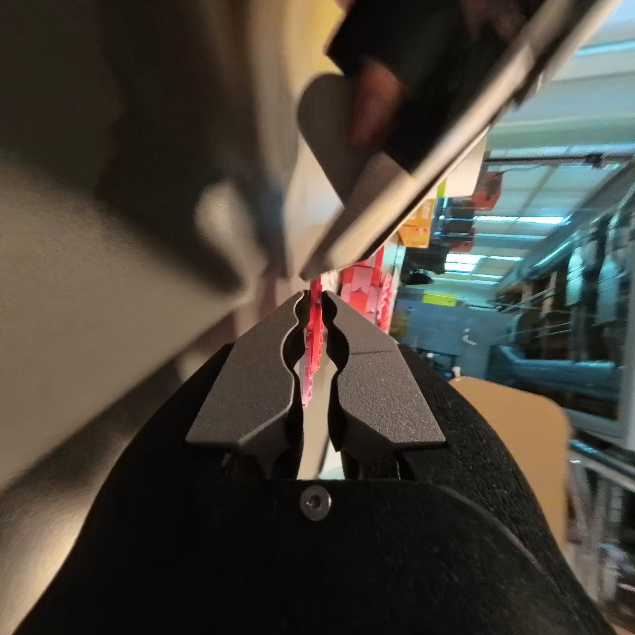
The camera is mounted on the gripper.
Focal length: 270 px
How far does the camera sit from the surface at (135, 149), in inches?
about 2.8 in

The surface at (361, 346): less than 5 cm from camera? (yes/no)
no

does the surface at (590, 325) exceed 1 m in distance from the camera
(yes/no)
yes

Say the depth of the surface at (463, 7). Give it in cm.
about 7.3 cm

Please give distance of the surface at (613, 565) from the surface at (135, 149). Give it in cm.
about 384.4 cm

